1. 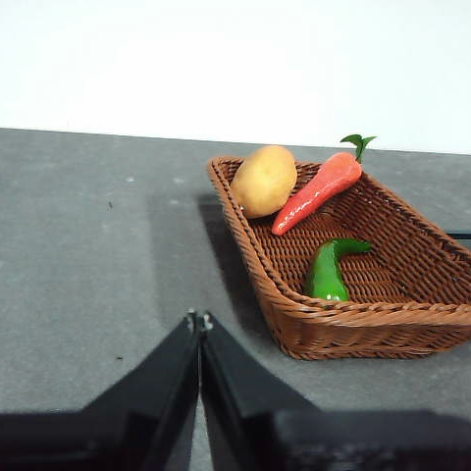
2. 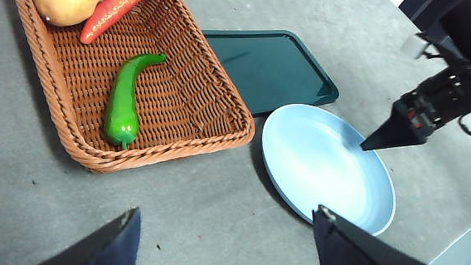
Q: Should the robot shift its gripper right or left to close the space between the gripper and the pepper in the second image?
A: left
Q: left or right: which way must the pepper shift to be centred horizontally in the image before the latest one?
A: left
